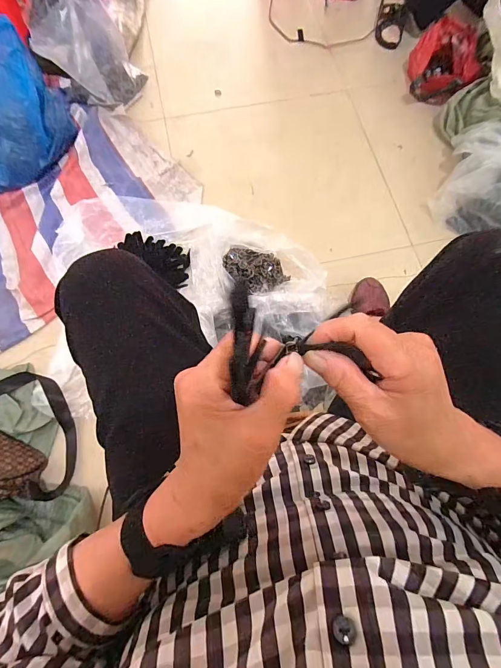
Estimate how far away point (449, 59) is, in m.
1.024
